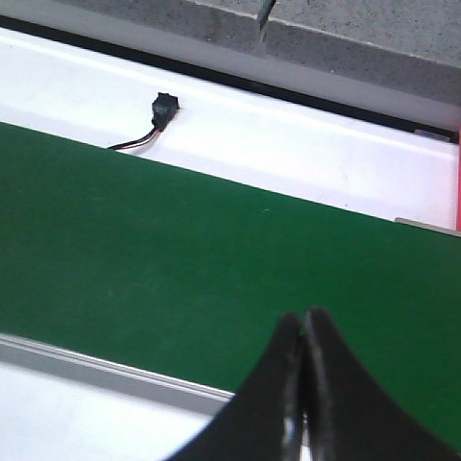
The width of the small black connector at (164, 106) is 2 centimeters.
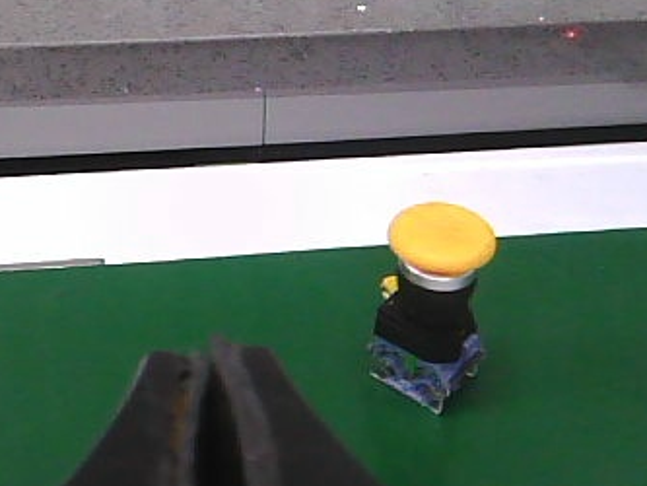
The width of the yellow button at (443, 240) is 4 centimeters.
